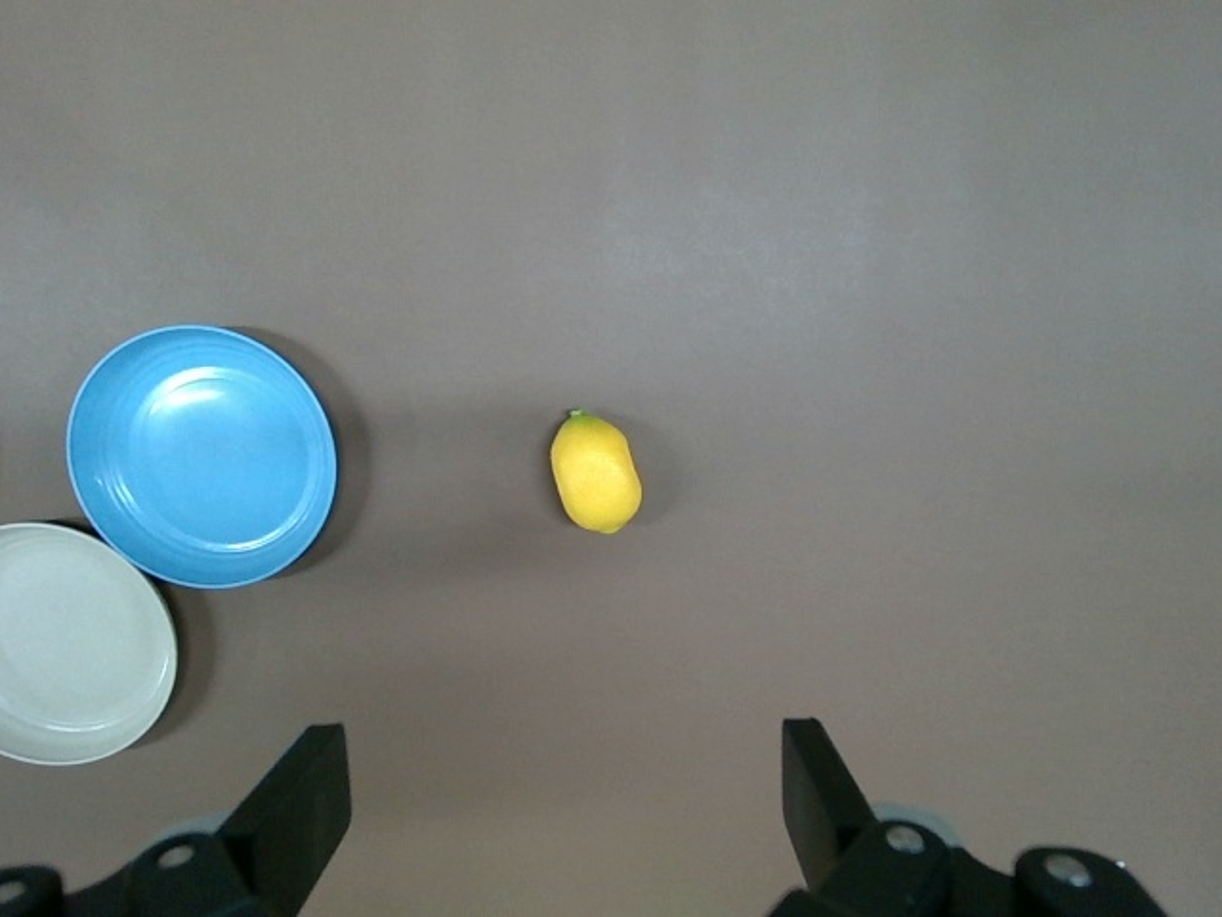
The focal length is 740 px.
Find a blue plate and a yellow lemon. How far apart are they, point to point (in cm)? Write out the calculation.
Blue plate: at (199, 455), depth ≈ 56.1 cm
Yellow lemon: at (594, 472), depth ≈ 51.1 cm
Offset across the image ≈ 30.4 cm
Depth offset = 56.1 − 51.1 = 5.0 cm
Straight-line distance = √(offset across the image² + depth offset²) = √(30.4² + 5.0²) = 30.8 cm
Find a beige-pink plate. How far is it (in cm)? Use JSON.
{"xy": [77, 642], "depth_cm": 58.7}
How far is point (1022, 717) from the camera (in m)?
0.609
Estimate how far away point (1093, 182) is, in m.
0.537
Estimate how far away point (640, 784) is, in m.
0.617
